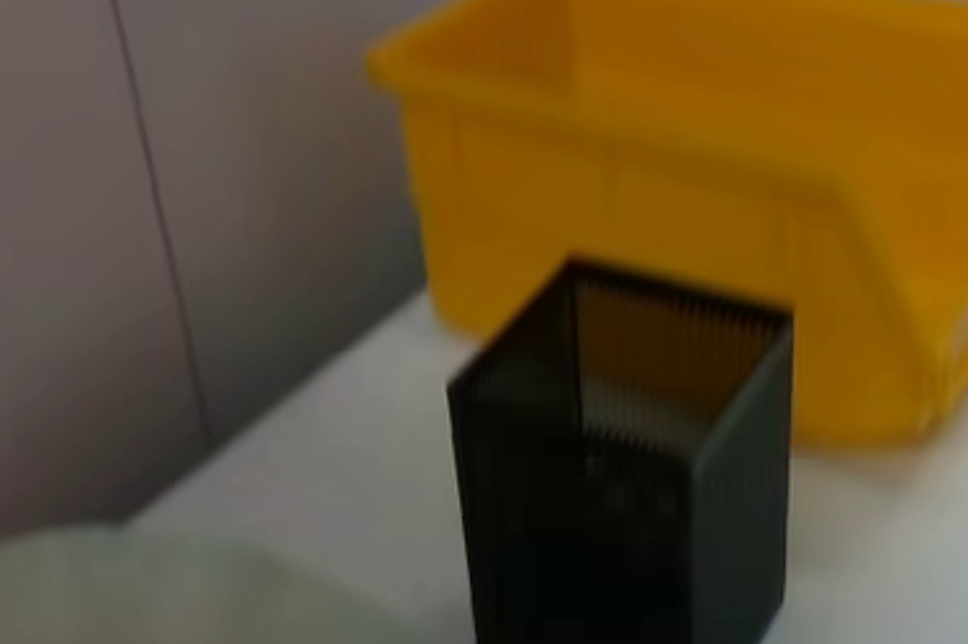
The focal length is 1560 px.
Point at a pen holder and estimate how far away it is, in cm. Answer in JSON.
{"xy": [627, 522], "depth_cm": 38.0}
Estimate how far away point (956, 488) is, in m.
0.491
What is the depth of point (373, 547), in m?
0.479
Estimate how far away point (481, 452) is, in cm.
39.0
